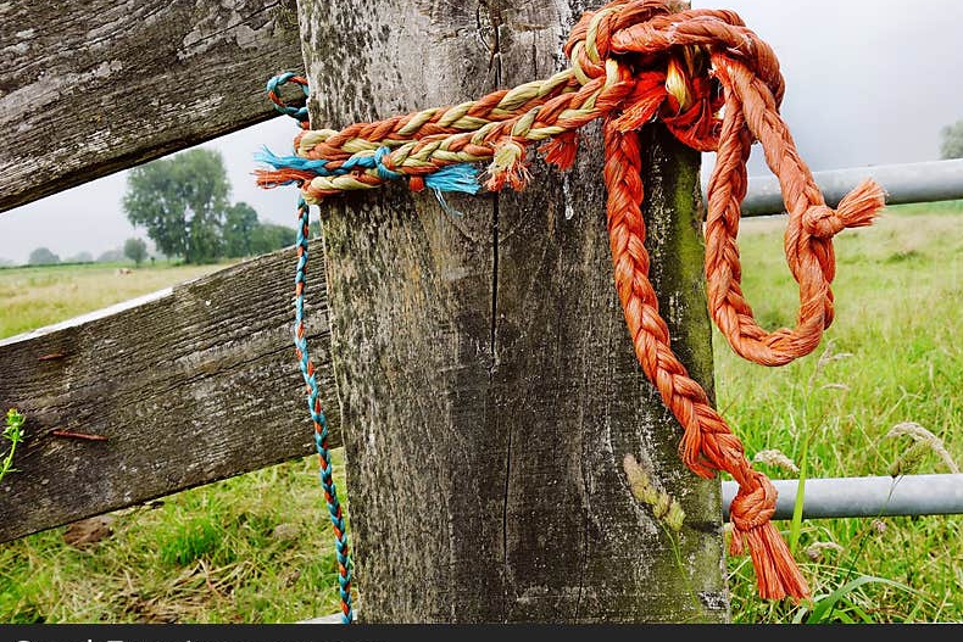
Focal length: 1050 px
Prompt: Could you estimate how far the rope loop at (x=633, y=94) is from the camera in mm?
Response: The rope loop at (x=633, y=94) sits about 501 mm away.

